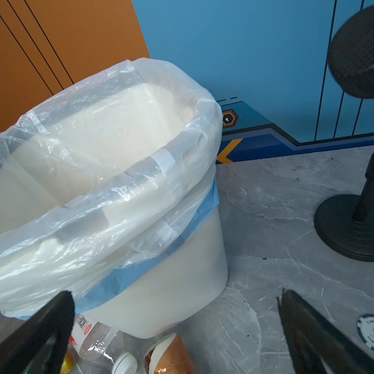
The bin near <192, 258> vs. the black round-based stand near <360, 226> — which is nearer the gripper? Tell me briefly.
The bin is nearer.
